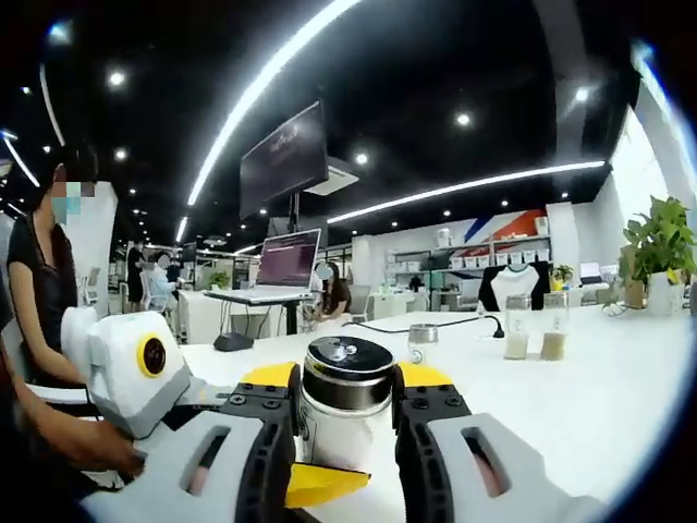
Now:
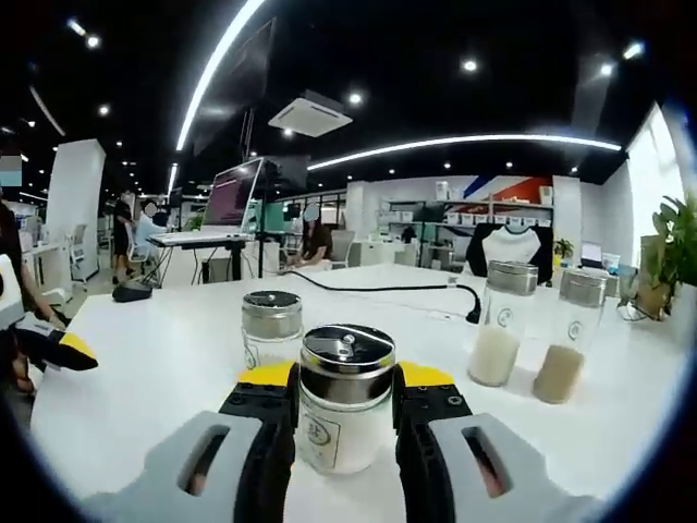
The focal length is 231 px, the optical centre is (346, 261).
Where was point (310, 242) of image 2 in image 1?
[330, 297]
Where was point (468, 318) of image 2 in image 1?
[496, 336]
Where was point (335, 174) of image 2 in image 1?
[343, 231]
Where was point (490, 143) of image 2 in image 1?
[486, 186]
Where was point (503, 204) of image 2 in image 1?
[503, 242]
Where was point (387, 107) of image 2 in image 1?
[389, 163]
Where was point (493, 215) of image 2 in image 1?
[495, 254]
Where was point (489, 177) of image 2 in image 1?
[487, 217]
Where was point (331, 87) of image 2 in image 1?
[338, 147]
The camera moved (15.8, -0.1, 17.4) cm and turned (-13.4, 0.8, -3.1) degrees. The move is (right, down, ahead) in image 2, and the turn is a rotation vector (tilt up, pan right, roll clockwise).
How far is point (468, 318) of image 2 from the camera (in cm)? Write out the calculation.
Match in image 1: (496, 336)
Lens distortion: too large to triangulate
Estimated depth ≈ 34.6 cm
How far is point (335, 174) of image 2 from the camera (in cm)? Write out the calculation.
Match in image 1: (343, 231)
Lens distortion: small
Corrected for the turn = (343, 231) rotated by (13.4, -0.8, 3.1) degrees = (343, 173)
Disparity in x = 343 − 335 = 8 px, too small to triangulate
Estimated depth ≈ 561.0 cm
